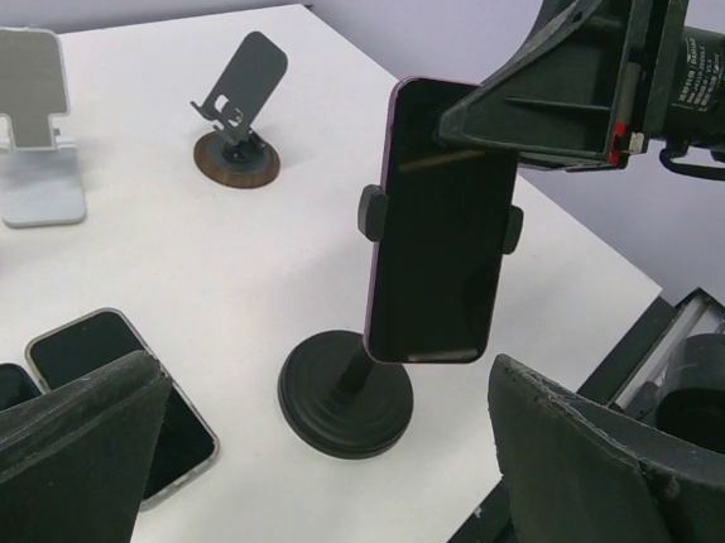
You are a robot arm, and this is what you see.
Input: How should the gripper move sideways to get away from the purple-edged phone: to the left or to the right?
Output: Left
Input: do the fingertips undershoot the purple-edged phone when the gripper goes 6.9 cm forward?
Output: Yes
